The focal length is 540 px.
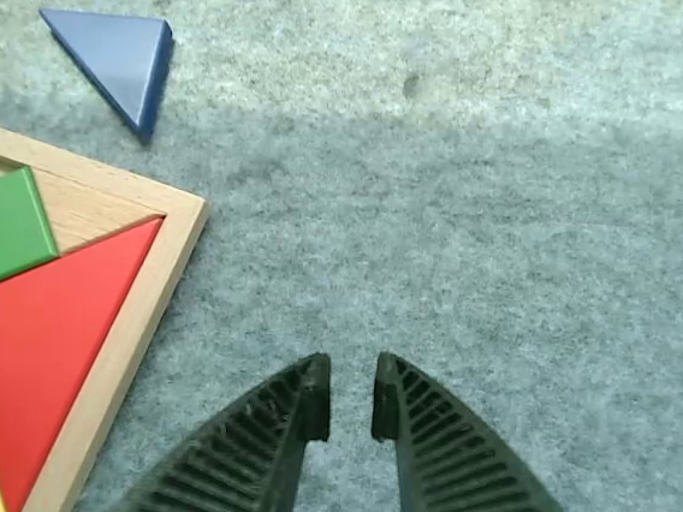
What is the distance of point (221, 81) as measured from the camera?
205 millimetres

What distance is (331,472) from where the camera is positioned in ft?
0.526

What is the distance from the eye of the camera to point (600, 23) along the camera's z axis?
8.41 inches

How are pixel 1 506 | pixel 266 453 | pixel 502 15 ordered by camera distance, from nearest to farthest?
pixel 266 453, pixel 1 506, pixel 502 15

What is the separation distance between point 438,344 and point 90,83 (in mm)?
157

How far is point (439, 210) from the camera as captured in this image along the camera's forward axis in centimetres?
18.7

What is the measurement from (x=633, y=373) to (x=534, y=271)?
0.144 feet

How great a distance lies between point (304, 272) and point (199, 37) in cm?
10.3

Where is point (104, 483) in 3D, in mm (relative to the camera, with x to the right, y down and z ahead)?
(-69, 66, 160)

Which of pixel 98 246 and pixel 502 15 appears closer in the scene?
pixel 98 246

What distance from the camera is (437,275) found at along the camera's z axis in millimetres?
179

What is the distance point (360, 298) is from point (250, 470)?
92mm

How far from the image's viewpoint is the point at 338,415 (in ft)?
0.543

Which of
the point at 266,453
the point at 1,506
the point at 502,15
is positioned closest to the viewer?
the point at 266,453

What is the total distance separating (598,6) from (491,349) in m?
0.148

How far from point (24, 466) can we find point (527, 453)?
145 mm

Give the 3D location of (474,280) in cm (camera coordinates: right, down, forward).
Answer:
(4.4, 0.8, 17.9)

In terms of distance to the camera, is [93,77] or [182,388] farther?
[93,77]

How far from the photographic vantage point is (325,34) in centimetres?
21.1

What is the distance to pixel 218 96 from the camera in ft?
0.664

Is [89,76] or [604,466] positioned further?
[89,76]

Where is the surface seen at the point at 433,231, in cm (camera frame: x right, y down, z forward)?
(3.2, -0.8, 18.5)

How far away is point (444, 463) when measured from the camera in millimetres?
90
